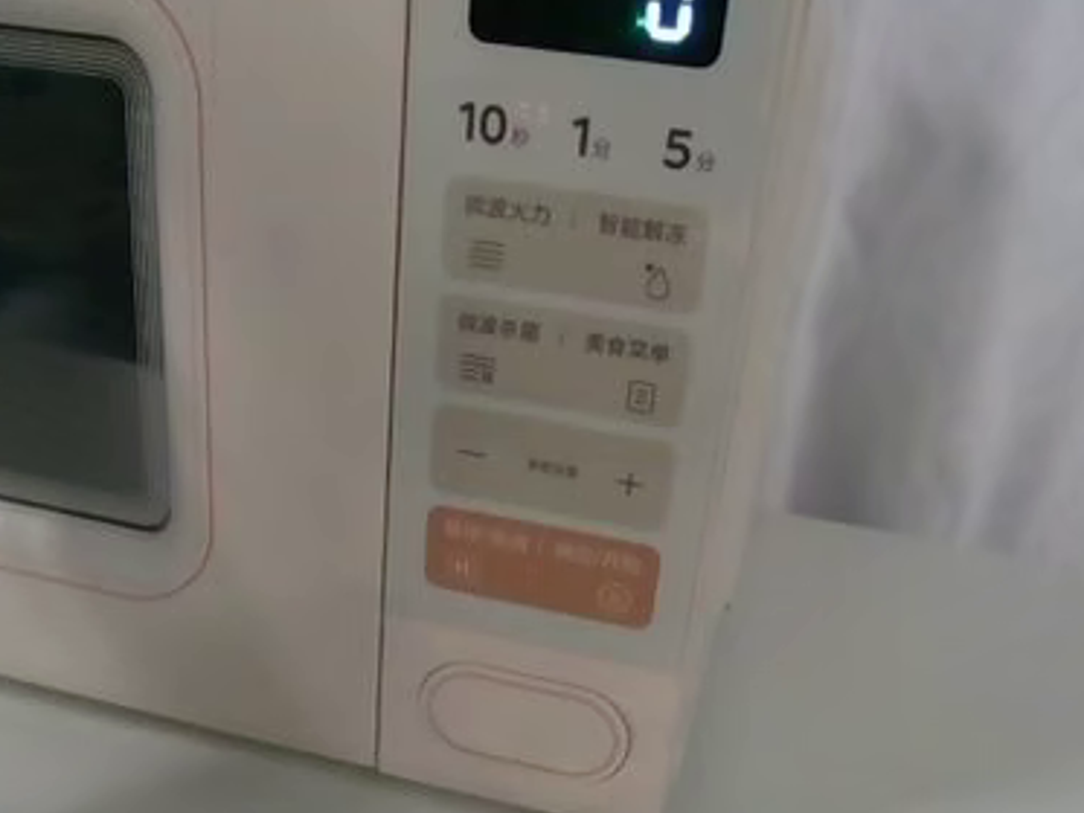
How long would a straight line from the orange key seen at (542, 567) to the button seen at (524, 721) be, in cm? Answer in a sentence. The Euclidean distance from the orange key seen at (542, 567) to the button seen at (524, 721) measures 4.7 centimetres.
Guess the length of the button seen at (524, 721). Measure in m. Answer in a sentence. The length of the button seen at (524, 721) is about 0.057 metres.
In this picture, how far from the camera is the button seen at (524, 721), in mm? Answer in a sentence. The distance from the camera to the button seen at (524, 721) is 305 millimetres.
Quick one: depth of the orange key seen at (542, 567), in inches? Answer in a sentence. Looking through the camera, the orange key seen at (542, 567) is about 11.2 inches away.
